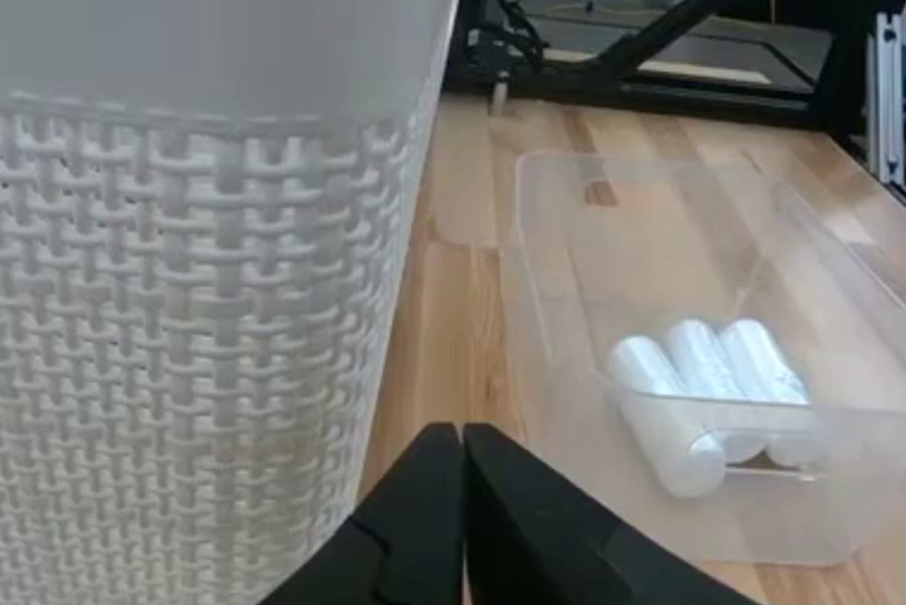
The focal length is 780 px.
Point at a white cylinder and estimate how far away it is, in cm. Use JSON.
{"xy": [682, 448], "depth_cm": 30.2}
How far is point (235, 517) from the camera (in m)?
0.143
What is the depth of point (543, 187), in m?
0.537
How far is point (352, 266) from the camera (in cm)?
11.5
